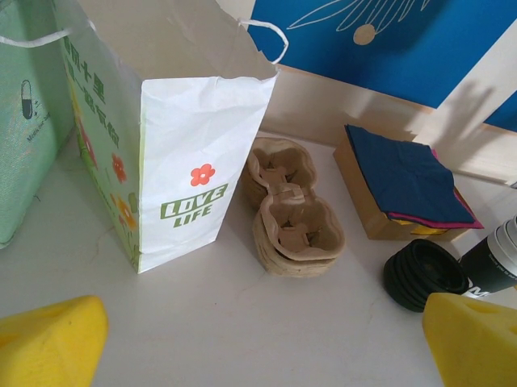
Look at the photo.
**Which side should I shove the bag at 36,117 from, right or left, so it slides out of the frame across the closer side edge?**
right

**Would you need to add to the bag at 36,117's x-coordinate to reach the centre's x?**
yes

